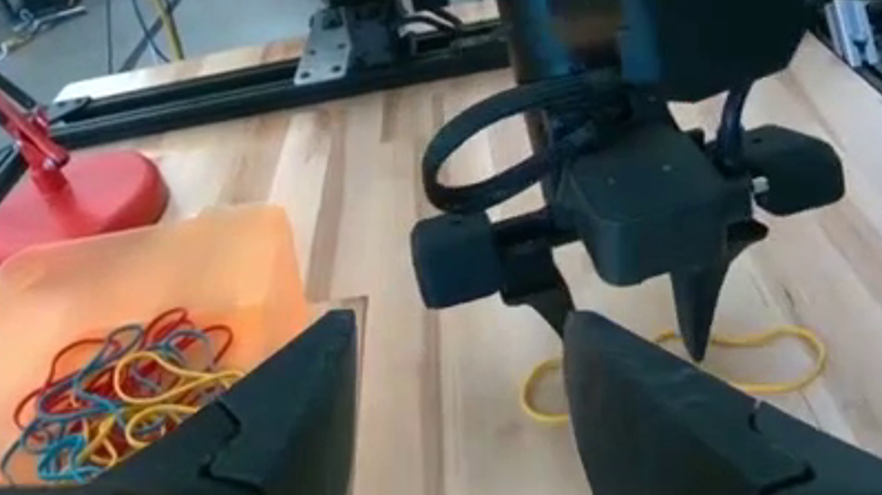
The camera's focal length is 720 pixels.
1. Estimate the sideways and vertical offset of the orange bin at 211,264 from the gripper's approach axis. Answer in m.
It's 0.126 m left and 0.123 m down in the gripper's frame.
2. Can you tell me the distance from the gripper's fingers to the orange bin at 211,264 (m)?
0.355 m away.
